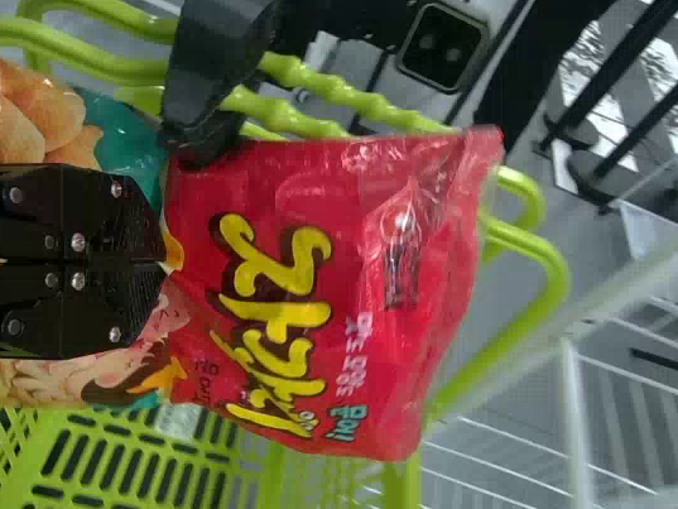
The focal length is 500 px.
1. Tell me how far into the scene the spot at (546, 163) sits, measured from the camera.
It's roughly 232.3 cm from the lens.
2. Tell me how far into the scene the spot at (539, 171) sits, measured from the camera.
It's roughly 226.9 cm from the lens.
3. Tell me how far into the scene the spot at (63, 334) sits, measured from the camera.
It's roughly 12.1 cm from the lens.
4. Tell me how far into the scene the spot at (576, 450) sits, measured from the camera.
It's roughly 28.5 cm from the lens.
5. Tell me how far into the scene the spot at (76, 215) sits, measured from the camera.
It's roughly 12.3 cm from the lens.
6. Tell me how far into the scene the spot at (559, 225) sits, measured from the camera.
It's roughly 208.4 cm from the lens.
